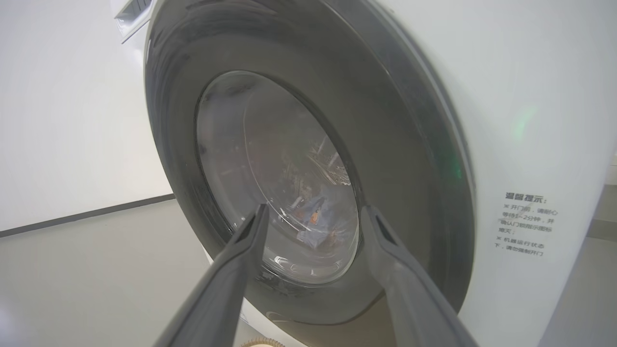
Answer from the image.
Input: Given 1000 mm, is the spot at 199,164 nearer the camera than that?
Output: Yep.
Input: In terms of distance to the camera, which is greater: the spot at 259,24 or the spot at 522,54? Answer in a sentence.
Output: My answer is the spot at 259,24.
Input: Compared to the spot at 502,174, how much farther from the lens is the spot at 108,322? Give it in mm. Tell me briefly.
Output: Close to 531 mm.
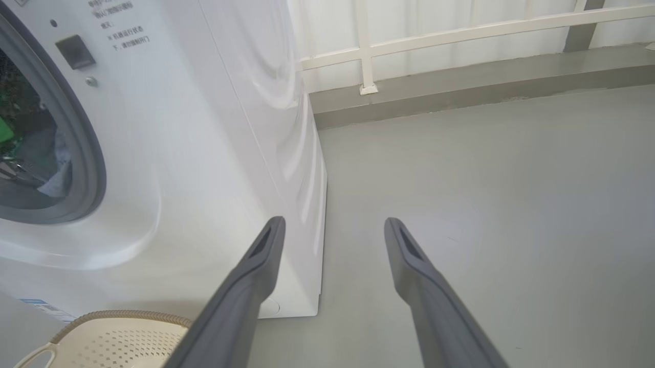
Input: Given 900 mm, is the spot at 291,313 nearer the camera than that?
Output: Yep.
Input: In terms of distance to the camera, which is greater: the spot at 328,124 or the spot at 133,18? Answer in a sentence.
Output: My answer is the spot at 328,124.
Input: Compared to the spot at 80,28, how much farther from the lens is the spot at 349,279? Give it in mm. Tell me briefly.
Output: Close to 301 mm.
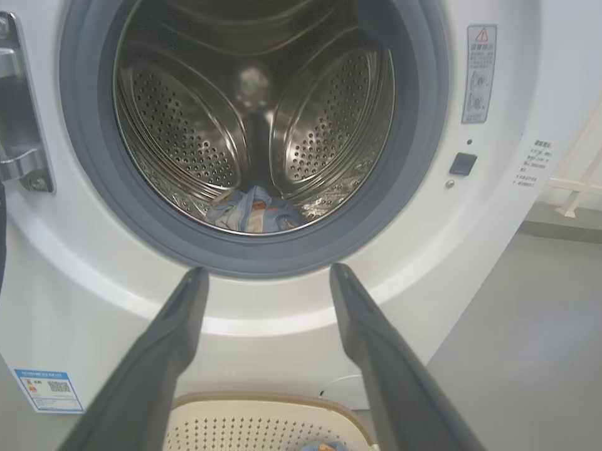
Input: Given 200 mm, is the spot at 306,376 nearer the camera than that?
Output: Nope.
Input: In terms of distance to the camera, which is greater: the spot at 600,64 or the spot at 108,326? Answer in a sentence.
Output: My answer is the spot at 108,326.
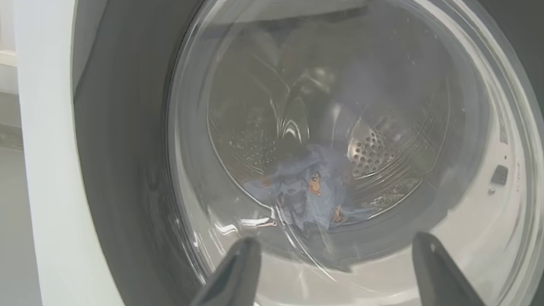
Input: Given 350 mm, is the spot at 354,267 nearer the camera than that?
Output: Nope.
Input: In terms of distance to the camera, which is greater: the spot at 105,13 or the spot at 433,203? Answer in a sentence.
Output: My answer is the spot at 433,203.
